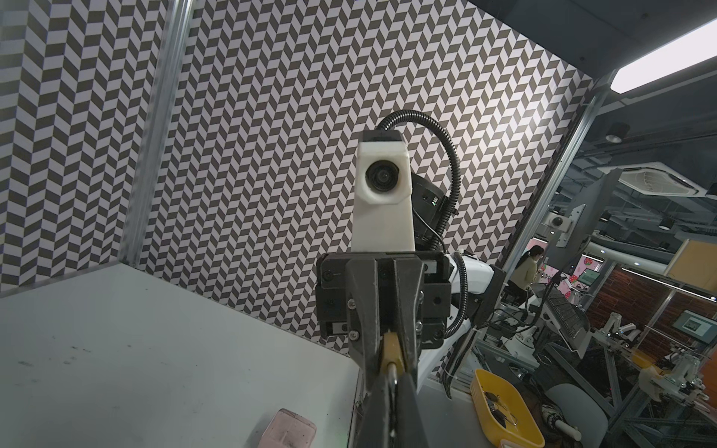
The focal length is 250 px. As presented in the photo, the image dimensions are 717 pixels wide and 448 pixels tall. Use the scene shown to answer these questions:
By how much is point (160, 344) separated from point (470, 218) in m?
0.788

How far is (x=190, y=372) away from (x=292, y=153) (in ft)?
1.709

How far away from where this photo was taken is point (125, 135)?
58.4 cm

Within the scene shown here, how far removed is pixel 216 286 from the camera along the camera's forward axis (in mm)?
753

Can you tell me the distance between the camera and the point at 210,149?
66.7 centimetres

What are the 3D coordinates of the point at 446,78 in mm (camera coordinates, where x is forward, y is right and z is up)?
(649, 156, 406)

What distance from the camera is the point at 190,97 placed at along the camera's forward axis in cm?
63.6

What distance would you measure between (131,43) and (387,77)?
55.2 centimetres

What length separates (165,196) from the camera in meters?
0.688

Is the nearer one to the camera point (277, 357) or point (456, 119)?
point (277, 357)

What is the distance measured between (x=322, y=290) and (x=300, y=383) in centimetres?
50.0

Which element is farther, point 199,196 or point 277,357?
point 199,196

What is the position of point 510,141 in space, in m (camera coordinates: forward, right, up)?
(0.689, 0.339, 0.270)

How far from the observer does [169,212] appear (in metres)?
0.698

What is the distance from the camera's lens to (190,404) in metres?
0.440

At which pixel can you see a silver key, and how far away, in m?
[393, 374], 0.097 m

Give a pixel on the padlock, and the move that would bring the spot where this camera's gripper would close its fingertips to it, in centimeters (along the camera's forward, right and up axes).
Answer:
(389, 348), offset (2.0, 0.2, 0.7)

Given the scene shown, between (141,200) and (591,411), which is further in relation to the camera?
(591,411)

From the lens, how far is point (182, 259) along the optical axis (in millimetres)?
730
